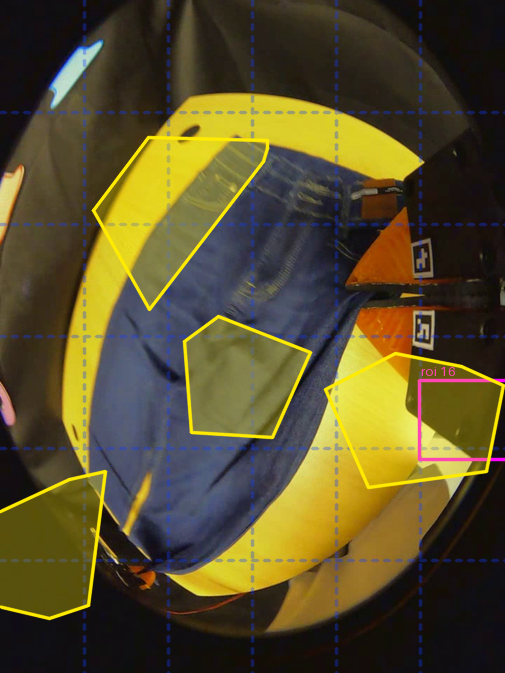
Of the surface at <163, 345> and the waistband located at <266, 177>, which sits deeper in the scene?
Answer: surface at <163, 345>
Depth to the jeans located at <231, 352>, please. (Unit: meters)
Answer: 0.233
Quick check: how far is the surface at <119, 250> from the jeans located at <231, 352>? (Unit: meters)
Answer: 0.296
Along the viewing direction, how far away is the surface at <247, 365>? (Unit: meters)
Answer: 0.227
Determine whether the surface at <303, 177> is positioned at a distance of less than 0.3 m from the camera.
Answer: yes
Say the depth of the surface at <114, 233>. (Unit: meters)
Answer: 0.316
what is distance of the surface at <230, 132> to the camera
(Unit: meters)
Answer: 0.233
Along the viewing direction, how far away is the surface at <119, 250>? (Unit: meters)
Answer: 0.306
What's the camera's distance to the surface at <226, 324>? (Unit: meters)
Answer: 0.235
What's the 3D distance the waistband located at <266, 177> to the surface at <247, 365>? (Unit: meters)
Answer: 0.215
